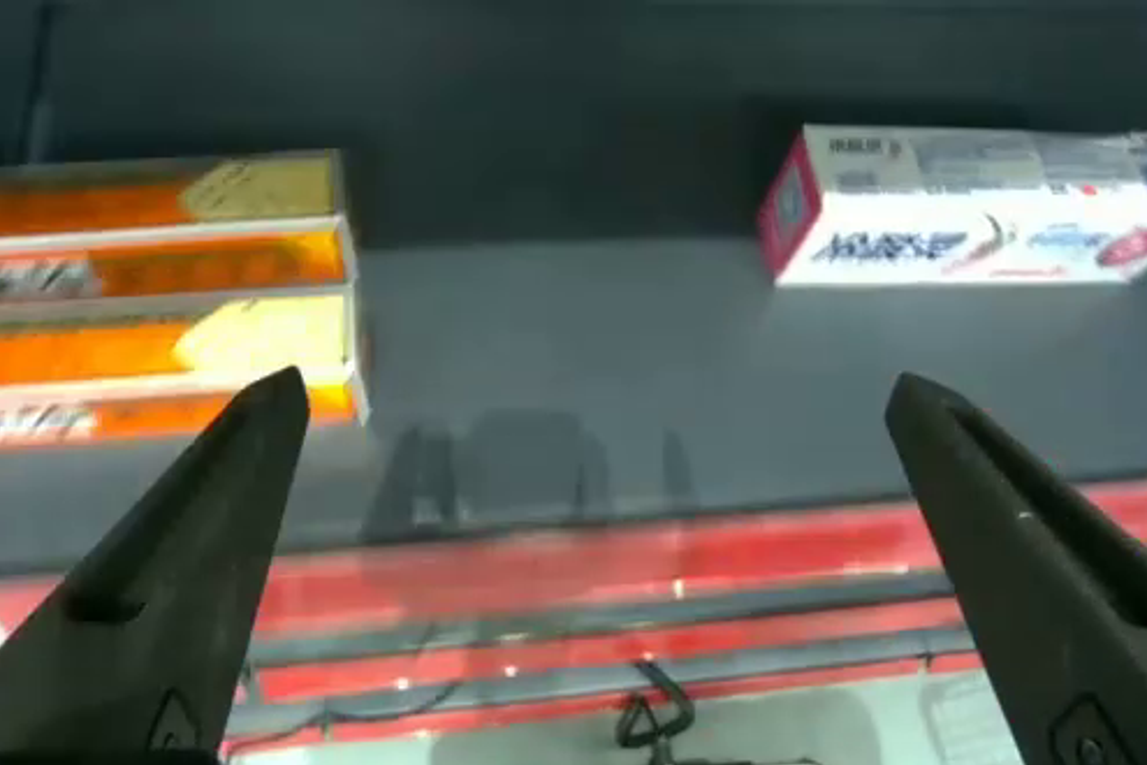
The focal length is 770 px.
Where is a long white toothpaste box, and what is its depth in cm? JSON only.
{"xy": [904, 205], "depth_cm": 30.6}
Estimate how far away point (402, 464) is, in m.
0.298
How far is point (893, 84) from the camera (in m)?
0.413
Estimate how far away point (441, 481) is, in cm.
29.6
